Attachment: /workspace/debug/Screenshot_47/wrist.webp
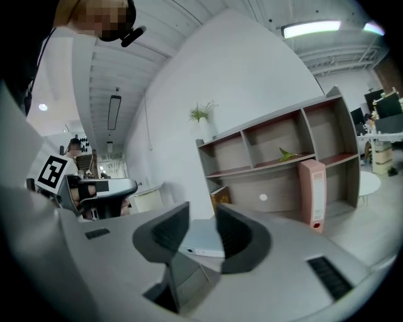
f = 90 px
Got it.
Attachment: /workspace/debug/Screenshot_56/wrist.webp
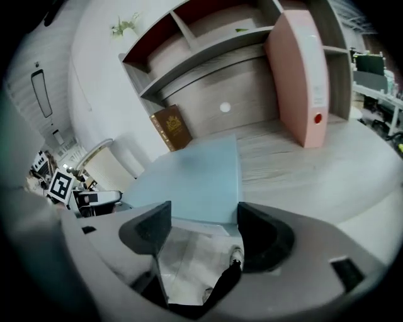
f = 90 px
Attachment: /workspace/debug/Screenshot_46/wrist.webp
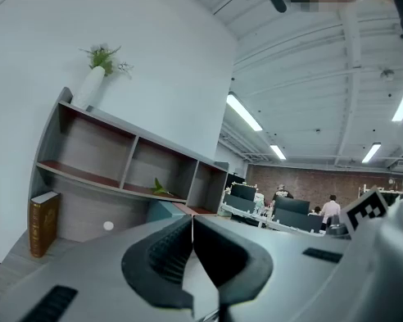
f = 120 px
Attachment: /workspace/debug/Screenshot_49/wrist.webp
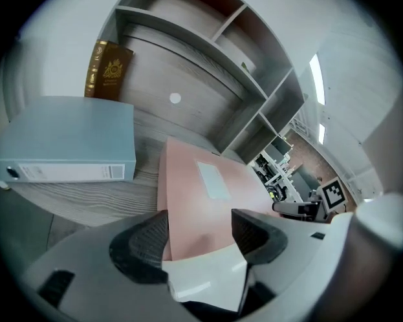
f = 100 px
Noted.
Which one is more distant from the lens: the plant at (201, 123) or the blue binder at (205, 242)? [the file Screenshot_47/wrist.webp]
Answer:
Looks like the plant.
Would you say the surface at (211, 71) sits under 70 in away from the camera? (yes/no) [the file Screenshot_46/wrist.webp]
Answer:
yes
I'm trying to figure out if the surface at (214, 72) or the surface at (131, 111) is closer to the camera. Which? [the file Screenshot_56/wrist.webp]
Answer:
The nearer one is the surface at (214, 72).
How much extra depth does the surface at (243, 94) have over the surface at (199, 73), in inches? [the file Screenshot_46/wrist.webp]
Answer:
54.5 in more distance.
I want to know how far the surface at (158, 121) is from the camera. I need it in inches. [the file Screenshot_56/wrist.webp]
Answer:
About 14.8 in from the camera.
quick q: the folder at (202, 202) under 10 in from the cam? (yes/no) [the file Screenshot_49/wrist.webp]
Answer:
yes
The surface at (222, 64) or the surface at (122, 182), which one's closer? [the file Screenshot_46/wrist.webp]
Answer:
Pretty sure it's the surface at (122, 182).
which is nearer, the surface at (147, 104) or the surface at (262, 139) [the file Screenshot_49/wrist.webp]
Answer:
The surface at (147, 104) is nearer the lens.
